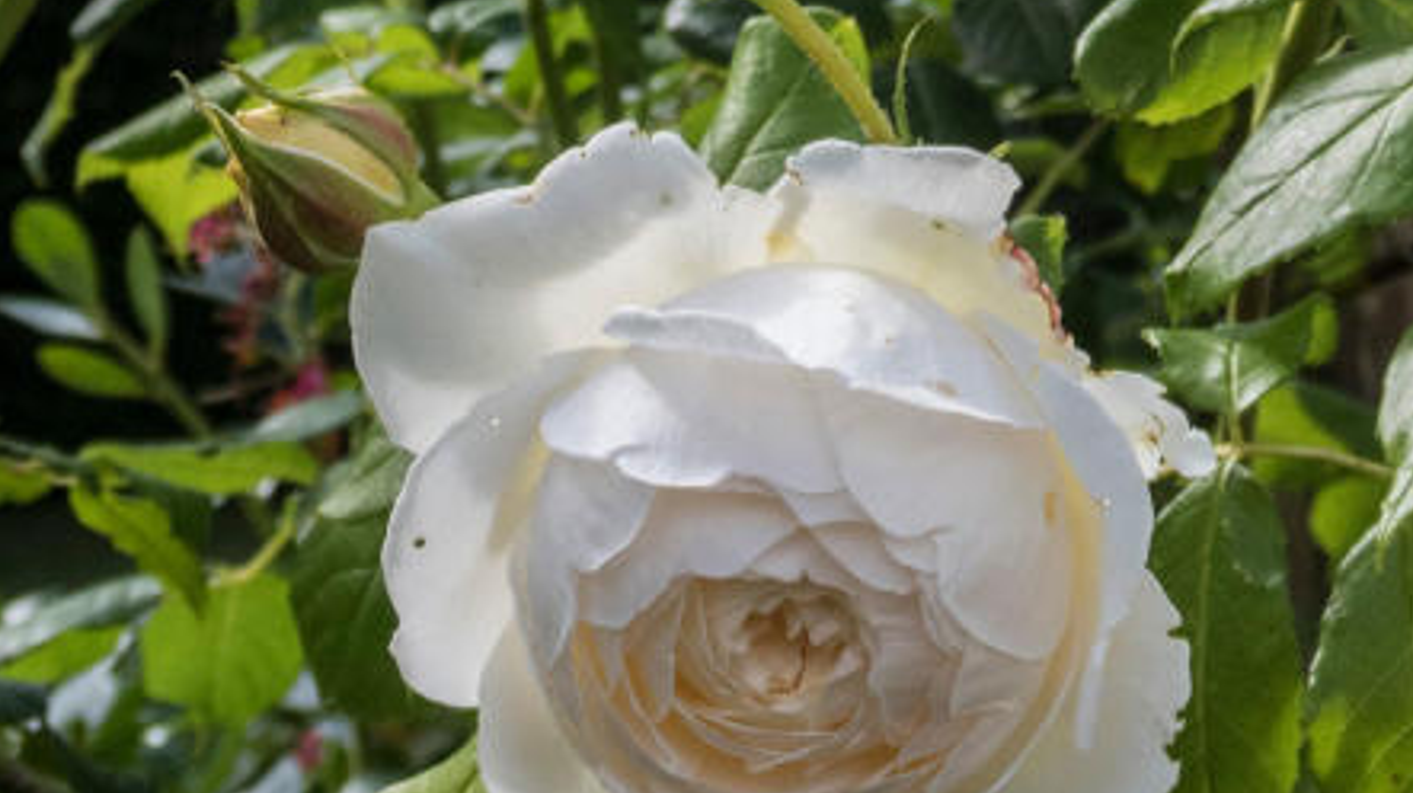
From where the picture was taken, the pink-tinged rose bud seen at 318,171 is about 44.6 cm away.
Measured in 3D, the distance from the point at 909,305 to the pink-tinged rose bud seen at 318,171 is 7.5 cm.
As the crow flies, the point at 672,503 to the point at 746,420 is 1.0 cm.
